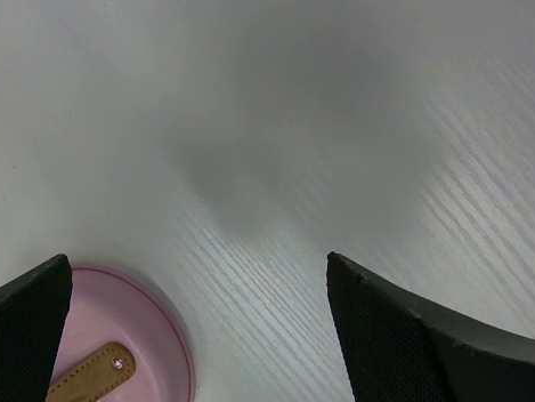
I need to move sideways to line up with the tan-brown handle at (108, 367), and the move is 4.1cm to the left.
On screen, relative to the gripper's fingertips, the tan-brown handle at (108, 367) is lower.
